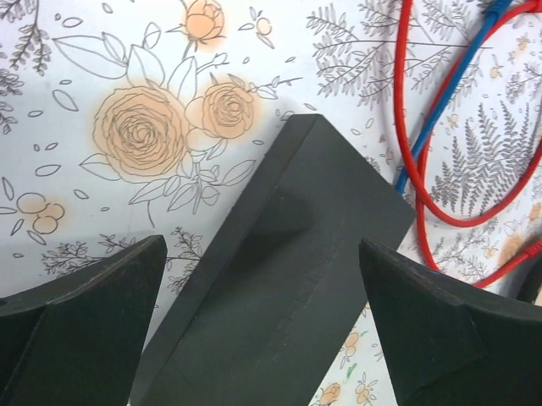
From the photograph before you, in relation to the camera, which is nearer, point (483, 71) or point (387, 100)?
point (387, 100)

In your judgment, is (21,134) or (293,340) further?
(293,340)

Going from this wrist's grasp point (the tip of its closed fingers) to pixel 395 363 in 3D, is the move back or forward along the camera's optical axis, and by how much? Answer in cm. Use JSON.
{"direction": "back", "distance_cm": 3.9}

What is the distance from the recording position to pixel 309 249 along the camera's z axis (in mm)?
167

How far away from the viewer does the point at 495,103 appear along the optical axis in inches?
10.42

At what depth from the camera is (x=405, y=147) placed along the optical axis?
0.205 meters

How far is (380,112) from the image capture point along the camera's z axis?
0.677 ft

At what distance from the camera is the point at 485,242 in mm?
304

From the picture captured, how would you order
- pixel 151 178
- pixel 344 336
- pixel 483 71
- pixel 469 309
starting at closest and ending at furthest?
1. pixel 469 309
2. pixel 151 178
3. pixel 344 336
4. pixel 483 71

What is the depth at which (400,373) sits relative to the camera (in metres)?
0.107

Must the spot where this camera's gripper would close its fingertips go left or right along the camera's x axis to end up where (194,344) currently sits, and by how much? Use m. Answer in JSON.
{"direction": "left", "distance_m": 0.030}

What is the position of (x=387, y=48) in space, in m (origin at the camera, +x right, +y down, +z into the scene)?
(0.074, -0.095, 0.198)

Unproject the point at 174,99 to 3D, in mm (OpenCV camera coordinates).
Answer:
(-40, -47, 146)

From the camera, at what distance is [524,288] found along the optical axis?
1.145 feet

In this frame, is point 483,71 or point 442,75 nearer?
point 442,75

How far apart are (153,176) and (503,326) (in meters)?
0.133

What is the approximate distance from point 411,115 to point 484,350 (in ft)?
0.611

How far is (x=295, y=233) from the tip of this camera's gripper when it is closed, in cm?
2.0

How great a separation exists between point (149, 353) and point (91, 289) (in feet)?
0.284

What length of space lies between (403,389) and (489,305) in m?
0.046

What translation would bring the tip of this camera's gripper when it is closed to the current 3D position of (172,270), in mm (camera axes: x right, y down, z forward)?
(-44, 13, 13)

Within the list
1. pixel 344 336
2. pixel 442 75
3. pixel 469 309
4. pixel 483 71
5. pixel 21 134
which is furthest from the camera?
pixel 483 71

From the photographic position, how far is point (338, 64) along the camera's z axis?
0.184m

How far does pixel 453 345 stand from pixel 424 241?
0.186 meters

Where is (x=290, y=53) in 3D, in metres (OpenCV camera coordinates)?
(0.013, -0.077, 0.168)

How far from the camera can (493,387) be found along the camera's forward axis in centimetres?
6.7

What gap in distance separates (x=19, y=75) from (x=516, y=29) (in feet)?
1.081
